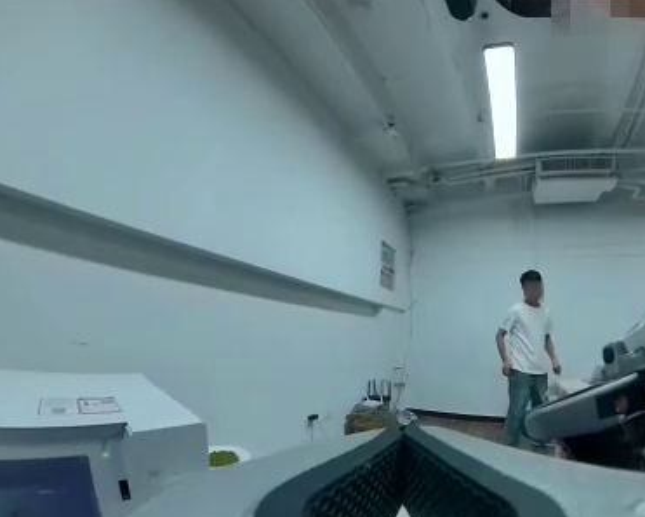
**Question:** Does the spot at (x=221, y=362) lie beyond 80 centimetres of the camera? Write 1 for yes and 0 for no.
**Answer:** 1

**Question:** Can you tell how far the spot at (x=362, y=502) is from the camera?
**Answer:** It's 7 centimetres away.

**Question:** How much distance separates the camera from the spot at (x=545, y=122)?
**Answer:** 199 centimetres, roughly.

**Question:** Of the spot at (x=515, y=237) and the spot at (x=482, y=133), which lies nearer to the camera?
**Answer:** Going with the spot at (x=482, y=133).

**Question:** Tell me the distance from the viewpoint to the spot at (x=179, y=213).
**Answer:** Estimated at 126 centimetres.

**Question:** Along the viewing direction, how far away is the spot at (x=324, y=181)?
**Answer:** Roughly 209 centimetres.

